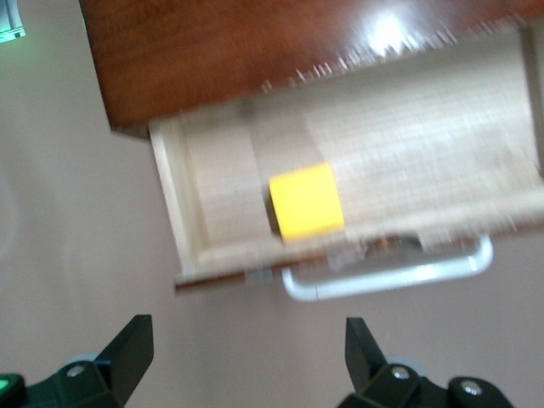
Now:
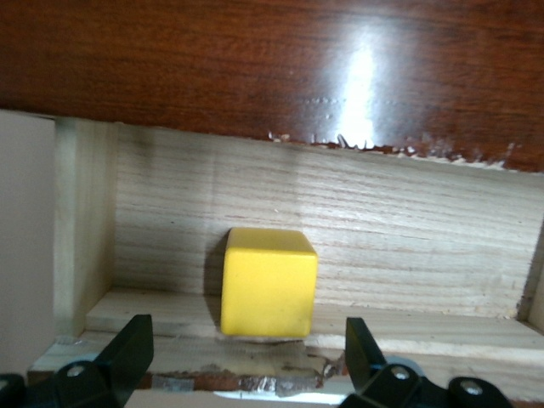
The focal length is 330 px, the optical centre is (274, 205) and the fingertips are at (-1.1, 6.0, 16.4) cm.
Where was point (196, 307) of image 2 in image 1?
[267, 237]
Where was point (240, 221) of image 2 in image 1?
[280, 172]
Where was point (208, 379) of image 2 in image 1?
[280, 265]
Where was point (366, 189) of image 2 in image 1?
[361, 116]
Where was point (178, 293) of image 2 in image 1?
[253, 234]
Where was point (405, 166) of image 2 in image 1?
[386, 87]
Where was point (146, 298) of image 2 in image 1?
[233, 242]
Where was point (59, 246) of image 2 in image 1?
[171, 210]
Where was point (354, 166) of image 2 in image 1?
[344, 103]
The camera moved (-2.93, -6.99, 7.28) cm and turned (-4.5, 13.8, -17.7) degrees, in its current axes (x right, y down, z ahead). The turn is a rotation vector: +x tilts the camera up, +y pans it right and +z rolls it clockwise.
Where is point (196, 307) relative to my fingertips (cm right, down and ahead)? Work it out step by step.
Same point in image 1: (267, 237)
Lens distortion: small
Corrected for the turn = (267, 237) rotated by (4.5, -13.8, 17.7) degrees = (181, 196)
Disparity in y = 196 - 307 = -111 px
Pixels from centre = 196 - 205 = -9 px
Depth = (focal length · move down - pixels from centre · move ahead) / disparity = (330 · (-6.99) - (-9) · 7.28) / (-111) = (-2306.7 - (-65.52)) / (-111) = -2241.18 / (-111) = 20.2 cm
Right of the camera = (x - centre x) · depth / focal length = (196 - 274) · 20.2 / 330 = -4.8 cm
Down from the camera = (y - centre y) · depth / focal length = (307 - 205) · 20.2 / 330 = 6.2 cm
Offset = (right, down, depth) - fingertips = (-4.8, 6.2, 20.2) - (-1.1, 6.0, 16.4) = (-3.7, 0.2, 3.8) cm
Between the fingers? no
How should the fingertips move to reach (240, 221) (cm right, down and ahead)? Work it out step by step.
Same point in image 1: (280, 172)
Lens distortion: small
Corrected for the turn = (280, 172) rotated by (4.5, -13.8, 17.7) degrees = (214, 136)
Disparity in y = 136 - 221 = -85 px
Pixels from centre = 136 - 205 = -69 px
Depth = (focal length · move down - pixels from centre · move ahead) / disparity = (330 · (-6.99) - (-69) · 7.28) / (-85) = (-2306.7 - (-502.32)) / (-85) = -1804.38 / (-85) = 21.2 cm
Right of the camera = (x - centre x) · depth / focal length = (240 - 274) · 21.2 / 330 = -2.2 cm
Down from the camera = (y - centre y) · depth / focal length = (221 - 205) · 21.2 / 330 = 1.0 cm
Offset = (right, down, depth) - fingertips = (-2.2, 1.0, 21.2) - (-1.1, 6.0, 16.4) = (-1.1, -5.0, 4.8) cm
Between the fingers? no
